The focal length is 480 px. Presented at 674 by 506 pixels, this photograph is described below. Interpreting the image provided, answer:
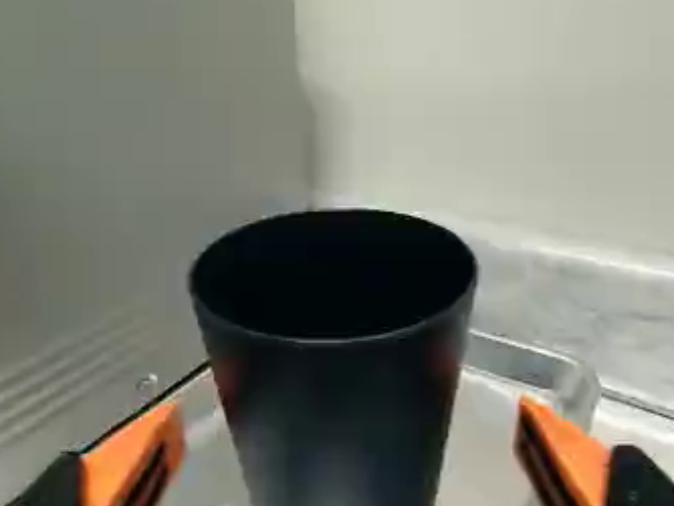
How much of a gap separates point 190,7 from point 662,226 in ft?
1.039

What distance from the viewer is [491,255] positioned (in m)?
0.366

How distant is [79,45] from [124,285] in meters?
0.115

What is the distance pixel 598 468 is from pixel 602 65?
272 millimetres

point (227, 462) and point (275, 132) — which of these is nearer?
point (227, 462)

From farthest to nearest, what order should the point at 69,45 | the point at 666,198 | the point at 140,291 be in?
the point at 666,198
the point at 140,291
the point at 69,45

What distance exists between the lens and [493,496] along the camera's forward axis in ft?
0.842

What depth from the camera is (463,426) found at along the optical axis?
307mm

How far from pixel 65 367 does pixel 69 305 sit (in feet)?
0.109

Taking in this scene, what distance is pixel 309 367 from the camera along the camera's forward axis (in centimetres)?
11.5

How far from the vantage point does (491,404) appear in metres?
0.324

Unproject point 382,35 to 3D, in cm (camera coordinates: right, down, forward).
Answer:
(3.4, -16.2, 38.4)

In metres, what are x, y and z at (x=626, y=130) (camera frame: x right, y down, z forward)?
(0.185, -0.078, 0.315)

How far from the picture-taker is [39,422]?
0.774 feet

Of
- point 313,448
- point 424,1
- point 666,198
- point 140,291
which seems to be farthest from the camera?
point 424,1

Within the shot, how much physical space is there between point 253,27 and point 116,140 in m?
0.116

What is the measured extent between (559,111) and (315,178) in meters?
0.214

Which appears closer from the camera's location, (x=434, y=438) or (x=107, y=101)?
(x=434, y=438)

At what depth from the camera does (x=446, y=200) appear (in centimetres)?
39.9

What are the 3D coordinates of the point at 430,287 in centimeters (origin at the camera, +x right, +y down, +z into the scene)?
(3.3, 1.2, 16.9)

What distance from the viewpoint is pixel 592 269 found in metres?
0.330

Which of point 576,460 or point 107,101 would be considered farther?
point 107,101

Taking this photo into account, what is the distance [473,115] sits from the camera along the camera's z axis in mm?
365
